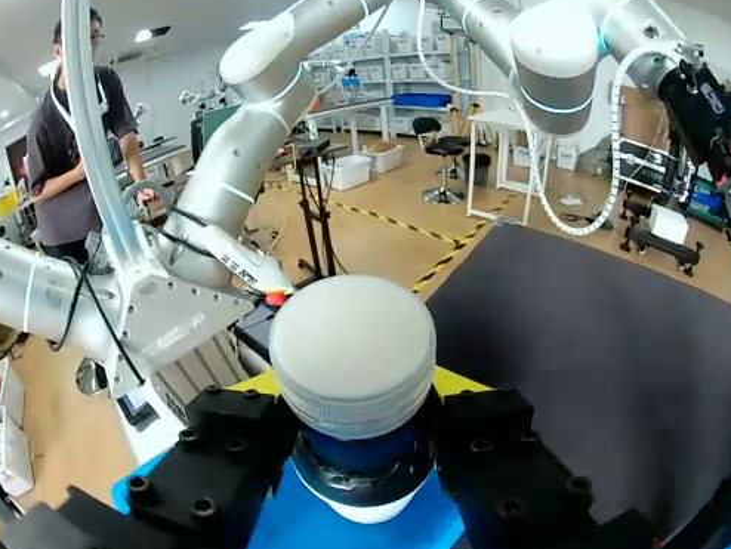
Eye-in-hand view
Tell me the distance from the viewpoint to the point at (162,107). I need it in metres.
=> 4.22
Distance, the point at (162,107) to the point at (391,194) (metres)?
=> 4.90
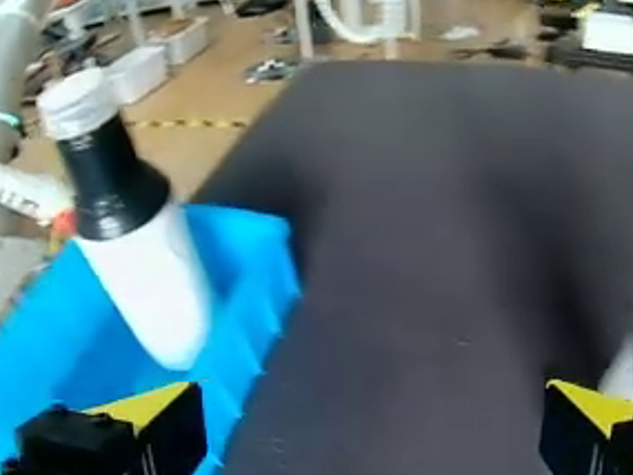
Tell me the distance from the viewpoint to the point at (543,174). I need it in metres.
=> 0.40
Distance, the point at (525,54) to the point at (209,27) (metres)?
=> 2.46
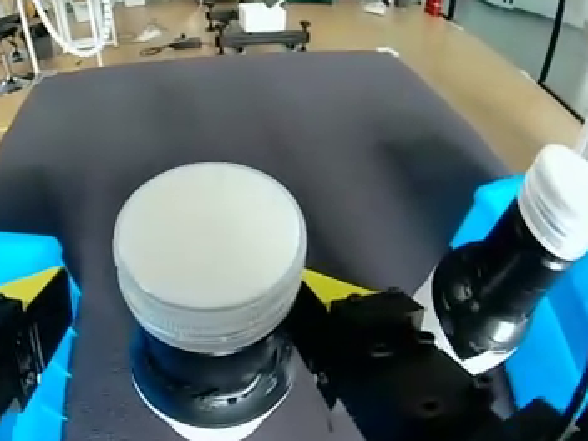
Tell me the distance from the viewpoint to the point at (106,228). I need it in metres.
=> 0.29
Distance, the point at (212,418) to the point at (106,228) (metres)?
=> 0.25
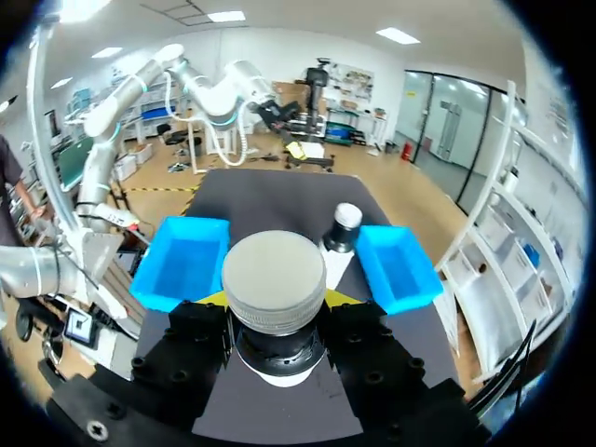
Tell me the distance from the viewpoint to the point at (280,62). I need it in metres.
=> 3.29
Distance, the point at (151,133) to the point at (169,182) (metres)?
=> 2.48
